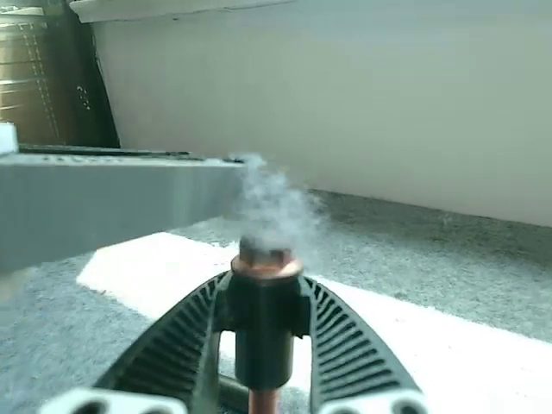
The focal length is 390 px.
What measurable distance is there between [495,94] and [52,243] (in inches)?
16.57

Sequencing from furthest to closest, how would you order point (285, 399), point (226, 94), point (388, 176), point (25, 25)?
point (25, 25)
point (226, 94)
point (388, 176)
point (285, 399)

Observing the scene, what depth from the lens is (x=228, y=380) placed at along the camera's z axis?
0.258m

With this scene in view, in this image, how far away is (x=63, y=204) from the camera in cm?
8.3

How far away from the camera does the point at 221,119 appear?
598 mm

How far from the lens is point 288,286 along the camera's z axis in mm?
112

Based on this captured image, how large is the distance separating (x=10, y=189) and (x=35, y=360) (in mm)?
291

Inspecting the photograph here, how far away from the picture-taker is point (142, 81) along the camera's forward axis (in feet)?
2.147

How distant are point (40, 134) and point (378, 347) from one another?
75.7cm

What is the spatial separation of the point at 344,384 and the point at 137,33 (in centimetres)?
66.3

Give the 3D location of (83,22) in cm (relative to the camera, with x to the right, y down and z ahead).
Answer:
(-33.6, -30.6, 64.7)

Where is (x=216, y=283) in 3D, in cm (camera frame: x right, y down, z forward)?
(-2.1, 2.3, 11.7)

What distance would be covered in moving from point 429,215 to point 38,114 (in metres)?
0.651

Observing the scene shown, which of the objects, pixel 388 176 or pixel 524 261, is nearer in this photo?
pixel 524 261

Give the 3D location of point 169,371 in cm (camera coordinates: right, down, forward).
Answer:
(-2.5, 3.5, 8.3)

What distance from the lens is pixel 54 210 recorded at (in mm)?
82

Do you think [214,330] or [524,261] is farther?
[524,261]

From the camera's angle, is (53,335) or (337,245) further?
(337,245)

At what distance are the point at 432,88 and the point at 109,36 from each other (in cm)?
52.9

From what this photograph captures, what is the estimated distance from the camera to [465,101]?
40.8 cm

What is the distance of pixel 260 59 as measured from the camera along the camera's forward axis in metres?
0.517

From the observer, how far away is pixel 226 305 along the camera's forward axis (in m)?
0.113

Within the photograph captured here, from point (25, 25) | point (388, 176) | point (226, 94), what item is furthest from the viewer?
point (25, 25)
